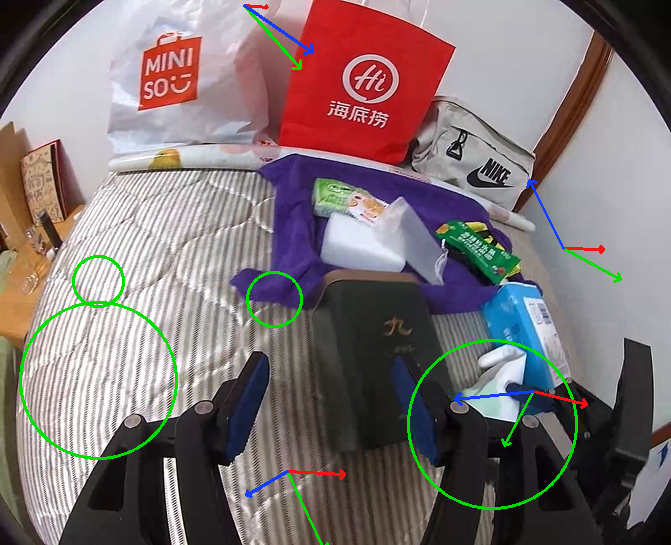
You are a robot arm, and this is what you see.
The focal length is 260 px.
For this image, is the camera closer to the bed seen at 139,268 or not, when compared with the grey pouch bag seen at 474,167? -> Yes.
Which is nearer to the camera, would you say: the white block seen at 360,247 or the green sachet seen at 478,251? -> The white block.
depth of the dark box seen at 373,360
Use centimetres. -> Approximately 14.8 centimeters.
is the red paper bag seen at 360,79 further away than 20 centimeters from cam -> Yes.
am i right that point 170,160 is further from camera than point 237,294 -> Yes.
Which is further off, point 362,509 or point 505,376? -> Point 505,376.
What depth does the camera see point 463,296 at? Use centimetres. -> Approximately 25.2 centimeters.
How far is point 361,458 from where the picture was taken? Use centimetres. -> Approximately 16.6 centimeters.
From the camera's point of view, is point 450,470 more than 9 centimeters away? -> No.
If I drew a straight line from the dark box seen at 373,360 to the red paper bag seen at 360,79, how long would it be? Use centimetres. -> Approximately 37.4 centimeters.
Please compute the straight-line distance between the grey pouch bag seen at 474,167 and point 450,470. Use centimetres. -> Approximately 51.5 centimeters.
